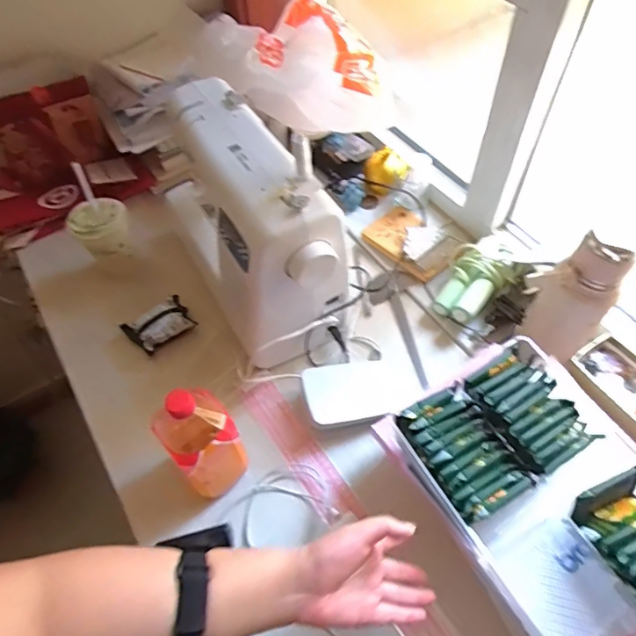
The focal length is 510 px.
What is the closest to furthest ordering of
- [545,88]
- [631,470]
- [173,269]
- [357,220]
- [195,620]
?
[195,620], [631,470], [545,88], [173,269], [357,220]

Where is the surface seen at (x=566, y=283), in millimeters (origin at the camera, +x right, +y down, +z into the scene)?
(310, -43, 640)

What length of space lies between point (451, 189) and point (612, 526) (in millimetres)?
635

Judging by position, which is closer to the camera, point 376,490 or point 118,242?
point 376,490

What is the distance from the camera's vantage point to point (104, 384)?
0.817 meters

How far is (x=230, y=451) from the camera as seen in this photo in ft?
2.047

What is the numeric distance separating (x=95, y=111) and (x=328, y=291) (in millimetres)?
644

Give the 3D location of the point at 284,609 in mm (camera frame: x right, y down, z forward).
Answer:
(-28, 244, 429)

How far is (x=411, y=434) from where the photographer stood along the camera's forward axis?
565 millimetres

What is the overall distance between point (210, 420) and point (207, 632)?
224mm

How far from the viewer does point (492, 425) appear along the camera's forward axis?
1.882 ft

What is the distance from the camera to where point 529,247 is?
88.5 centimetres

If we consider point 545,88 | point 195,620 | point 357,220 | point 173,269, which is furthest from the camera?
point 357,220

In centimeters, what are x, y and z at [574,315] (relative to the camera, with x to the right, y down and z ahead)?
(34.5, -0.3, 69.0)

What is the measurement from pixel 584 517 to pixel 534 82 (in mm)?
551

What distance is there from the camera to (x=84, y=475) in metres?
1.606

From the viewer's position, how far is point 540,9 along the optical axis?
633 millimetres

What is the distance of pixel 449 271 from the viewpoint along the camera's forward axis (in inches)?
35.39

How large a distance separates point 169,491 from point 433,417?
39.3 centimetres

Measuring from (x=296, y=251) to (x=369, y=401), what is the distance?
0.853 feet

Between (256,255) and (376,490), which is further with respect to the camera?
(376,490)

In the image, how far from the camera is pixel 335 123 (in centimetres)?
103.0

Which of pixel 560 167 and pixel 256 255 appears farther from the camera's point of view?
pixel 560 167
